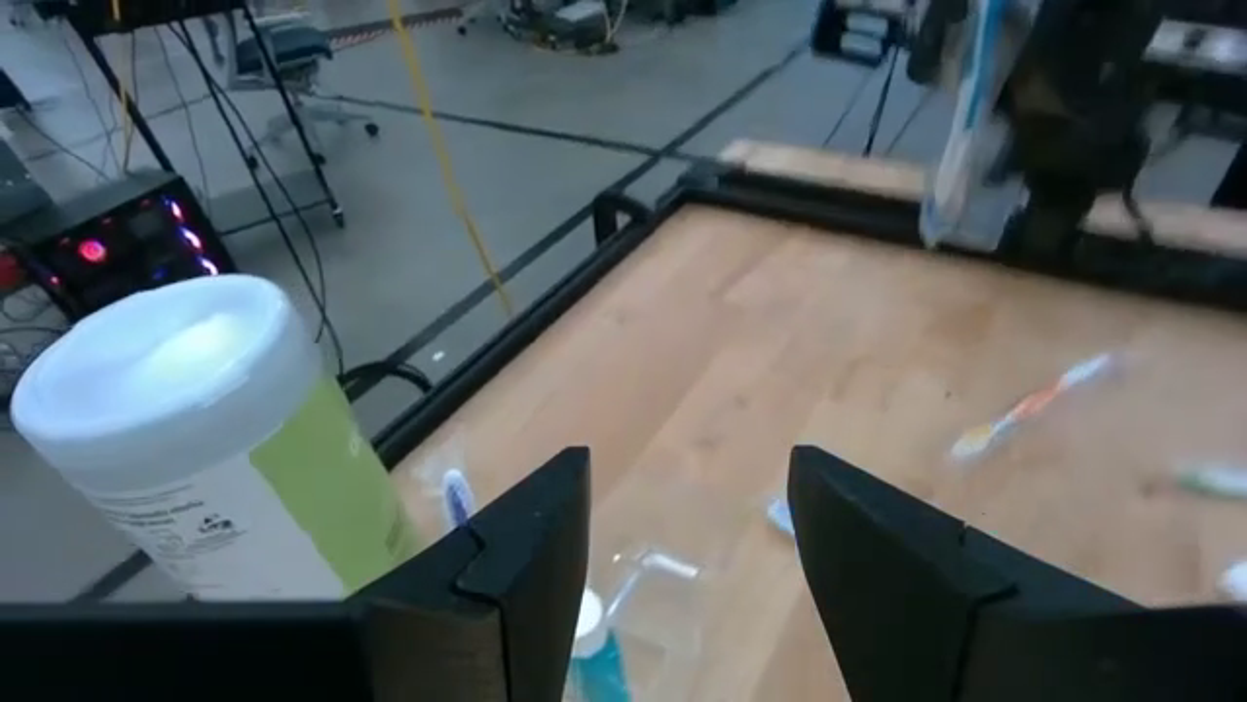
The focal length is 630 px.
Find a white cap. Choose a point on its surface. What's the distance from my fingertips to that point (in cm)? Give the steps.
Where the fingertips would meet: at (686, 467), depth ≈ 11.0 cm
White cap: at (591, 642), depth ≈ 27.5 cm
Forward = object depth - fingertip depth = 27.5 - 11.0 = 16.5 cm
Right of the fingertips ≈ -2.6 cm
Down from the fingertips ≈ 10.6 cm
Straight-line distance = √(forward² + right² + down²) = √(16.5² + (-2.6)² + 10.6²) = 19.8 cm
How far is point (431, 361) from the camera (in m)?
1.970
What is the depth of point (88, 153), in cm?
303.8
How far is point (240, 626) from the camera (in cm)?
3.5
